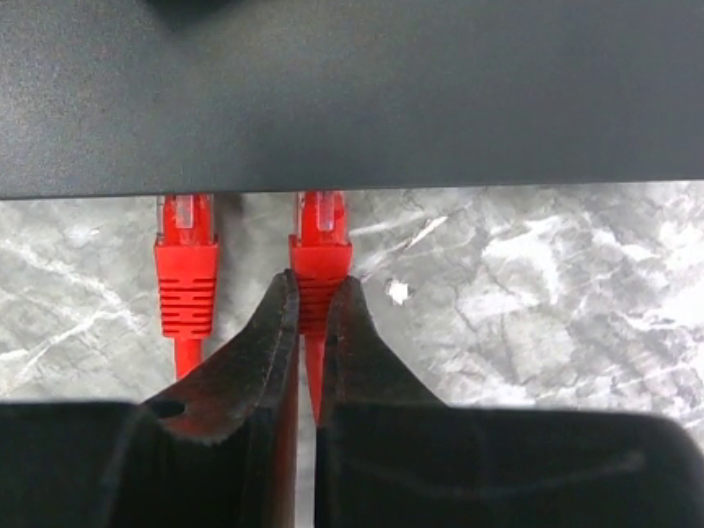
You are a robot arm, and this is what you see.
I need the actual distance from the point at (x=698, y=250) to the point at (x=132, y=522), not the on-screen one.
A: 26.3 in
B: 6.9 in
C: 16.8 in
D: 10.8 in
B
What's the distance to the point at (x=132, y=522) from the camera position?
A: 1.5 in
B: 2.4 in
A
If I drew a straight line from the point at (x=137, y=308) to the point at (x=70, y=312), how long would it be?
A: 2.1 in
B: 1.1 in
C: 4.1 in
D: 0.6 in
D
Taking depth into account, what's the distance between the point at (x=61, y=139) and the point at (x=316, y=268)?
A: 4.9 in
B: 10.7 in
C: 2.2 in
C
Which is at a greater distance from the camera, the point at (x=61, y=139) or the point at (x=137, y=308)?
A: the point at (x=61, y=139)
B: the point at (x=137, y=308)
B
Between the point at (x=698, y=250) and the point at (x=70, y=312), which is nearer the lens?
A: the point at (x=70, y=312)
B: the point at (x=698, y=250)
A
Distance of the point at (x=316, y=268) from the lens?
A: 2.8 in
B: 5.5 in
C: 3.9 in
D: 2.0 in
B
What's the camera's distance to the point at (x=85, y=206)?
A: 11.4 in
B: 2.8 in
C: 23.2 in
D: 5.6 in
D
